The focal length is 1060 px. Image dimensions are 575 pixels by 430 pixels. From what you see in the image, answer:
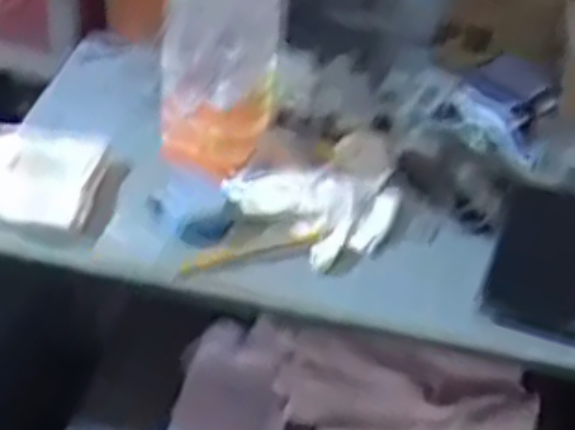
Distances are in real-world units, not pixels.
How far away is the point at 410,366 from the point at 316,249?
0.191m

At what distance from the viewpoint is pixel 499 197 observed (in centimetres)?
91.3

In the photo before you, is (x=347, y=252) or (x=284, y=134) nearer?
(x=347, y=252)

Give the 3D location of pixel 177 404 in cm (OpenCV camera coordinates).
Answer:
(-11.1, 19.1, 105.8)

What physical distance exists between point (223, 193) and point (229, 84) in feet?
0.317

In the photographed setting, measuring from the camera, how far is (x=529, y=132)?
1.057 m

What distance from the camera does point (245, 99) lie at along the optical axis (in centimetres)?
94.7

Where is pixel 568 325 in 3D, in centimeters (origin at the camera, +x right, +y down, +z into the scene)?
(21.6, 8.5, 83.7)

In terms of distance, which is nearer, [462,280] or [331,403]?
[462,280]

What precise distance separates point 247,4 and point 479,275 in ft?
1.008

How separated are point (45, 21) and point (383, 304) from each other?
1.998 meters

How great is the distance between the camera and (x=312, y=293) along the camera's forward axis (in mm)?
867

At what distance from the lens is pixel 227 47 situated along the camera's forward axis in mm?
928

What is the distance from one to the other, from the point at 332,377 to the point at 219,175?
229 mm

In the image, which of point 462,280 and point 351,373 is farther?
point 351,373

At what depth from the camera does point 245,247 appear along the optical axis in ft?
2.916

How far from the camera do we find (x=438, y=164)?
957 mm

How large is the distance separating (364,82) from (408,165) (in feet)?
0.547

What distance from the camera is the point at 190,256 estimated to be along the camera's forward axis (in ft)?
2.859

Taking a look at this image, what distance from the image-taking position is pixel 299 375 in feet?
3.391

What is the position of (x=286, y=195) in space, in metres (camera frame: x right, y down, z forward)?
(-0.001, -0.017, 0.942)
